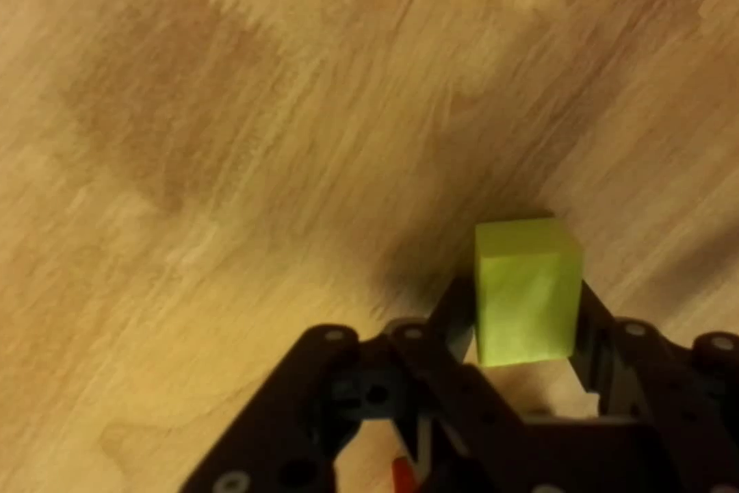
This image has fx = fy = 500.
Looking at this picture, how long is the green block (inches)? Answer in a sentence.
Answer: The maximum extent of the green block is roughly 1.7 in.
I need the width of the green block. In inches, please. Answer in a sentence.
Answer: The green block is roughly 1.1 in across.
